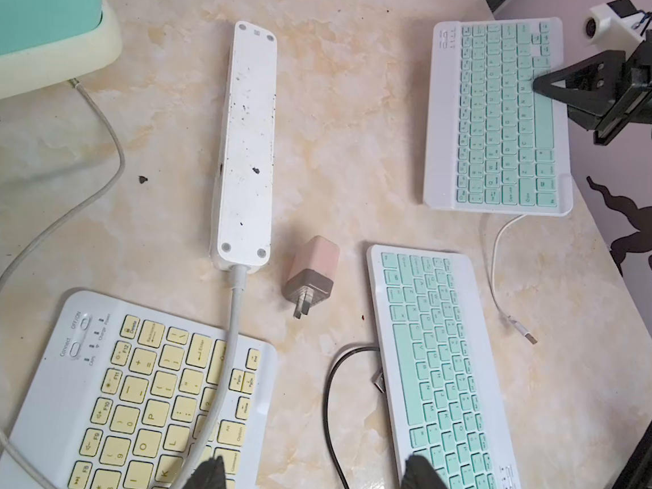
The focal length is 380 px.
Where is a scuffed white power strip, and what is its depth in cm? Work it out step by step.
Pixel: (245, 162)
Opposite edges: (220, 146), (273, 148)
Apparent size = √((273 - 220)² + (148 - 146)²) = 53 px
Physical size ≈ 4.4 cm
Depth = focal length × physical size / apparent size = 380 × 4.4 / 53 = 31.5 cm
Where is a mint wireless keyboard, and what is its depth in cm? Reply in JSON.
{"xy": [499, 131], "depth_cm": 43.1}
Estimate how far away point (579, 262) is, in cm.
57.8
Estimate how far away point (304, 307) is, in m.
0.297
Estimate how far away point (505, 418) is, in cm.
39.6
